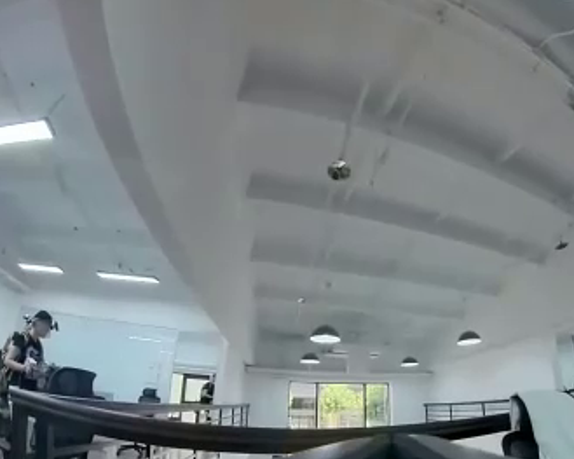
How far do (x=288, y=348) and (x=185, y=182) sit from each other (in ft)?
18.611

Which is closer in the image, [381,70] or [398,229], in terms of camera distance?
[381,70]

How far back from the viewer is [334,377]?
18.846ft

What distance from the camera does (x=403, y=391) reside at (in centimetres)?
514.1

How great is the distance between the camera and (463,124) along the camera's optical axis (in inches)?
92.86

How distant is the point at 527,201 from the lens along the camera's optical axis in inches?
109.14

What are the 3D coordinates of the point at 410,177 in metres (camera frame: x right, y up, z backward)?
(1.494, 0.726, -3.136)

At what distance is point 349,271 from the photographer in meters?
4.770

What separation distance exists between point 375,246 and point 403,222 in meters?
0.919

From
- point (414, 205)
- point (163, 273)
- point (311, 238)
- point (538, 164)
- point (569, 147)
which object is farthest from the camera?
point (163, 273)

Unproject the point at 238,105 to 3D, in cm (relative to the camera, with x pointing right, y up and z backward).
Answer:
(-53.4, 125.9, -283.4)

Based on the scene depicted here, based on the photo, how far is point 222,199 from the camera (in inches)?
120.55

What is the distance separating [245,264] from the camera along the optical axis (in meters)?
4.847

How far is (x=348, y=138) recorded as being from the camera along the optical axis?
232.8cm

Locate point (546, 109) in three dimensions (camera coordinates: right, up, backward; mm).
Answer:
(2374, 1446, -1814)

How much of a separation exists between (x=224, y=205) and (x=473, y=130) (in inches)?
110.89

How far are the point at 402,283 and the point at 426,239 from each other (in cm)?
139.0

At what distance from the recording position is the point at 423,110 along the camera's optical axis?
240.9cm

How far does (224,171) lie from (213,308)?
1.620 m

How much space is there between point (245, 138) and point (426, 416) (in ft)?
22.269

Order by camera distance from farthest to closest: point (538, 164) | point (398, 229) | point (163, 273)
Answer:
point (163, 273)
point (398, 229)
point (538, 164)

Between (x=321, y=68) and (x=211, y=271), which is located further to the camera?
(x=211, y=271)

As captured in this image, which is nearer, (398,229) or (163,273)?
(398,229)
